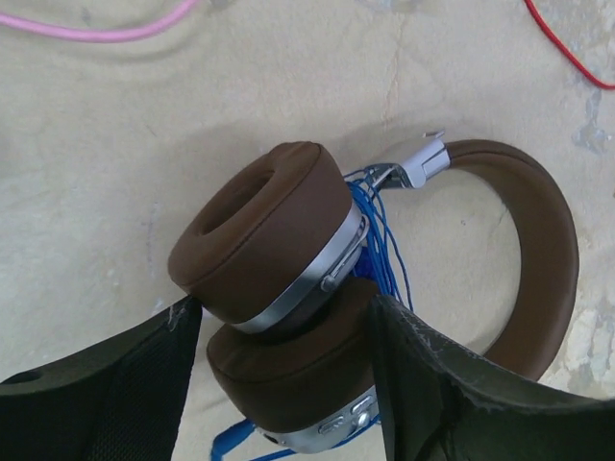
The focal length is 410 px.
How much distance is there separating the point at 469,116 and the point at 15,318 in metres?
0.248

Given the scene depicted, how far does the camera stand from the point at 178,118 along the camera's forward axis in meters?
0.188

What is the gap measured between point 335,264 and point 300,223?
0.020 m

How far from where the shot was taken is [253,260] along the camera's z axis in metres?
0.130

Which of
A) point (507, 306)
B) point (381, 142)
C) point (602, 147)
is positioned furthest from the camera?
point (602, 147)

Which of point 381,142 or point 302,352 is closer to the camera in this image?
point 302,352

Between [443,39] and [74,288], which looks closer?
[74,288]

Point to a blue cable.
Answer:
(378, 252)

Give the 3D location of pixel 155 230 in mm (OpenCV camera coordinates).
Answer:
(-68, 0, 186)

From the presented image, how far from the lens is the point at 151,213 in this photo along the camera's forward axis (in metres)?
0.186

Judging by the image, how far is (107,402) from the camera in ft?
0.260

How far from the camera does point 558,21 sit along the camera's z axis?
0.849ft

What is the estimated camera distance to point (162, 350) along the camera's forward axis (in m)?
0.107

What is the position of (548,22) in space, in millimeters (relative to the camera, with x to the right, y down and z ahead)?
(152, -131, 256)

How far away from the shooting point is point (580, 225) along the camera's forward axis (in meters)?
0.274

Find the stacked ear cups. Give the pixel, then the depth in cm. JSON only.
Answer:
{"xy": [266, 221], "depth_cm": 13.0}

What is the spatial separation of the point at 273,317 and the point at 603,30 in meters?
0.299

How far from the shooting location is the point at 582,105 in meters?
0.269

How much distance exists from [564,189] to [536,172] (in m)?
0.057
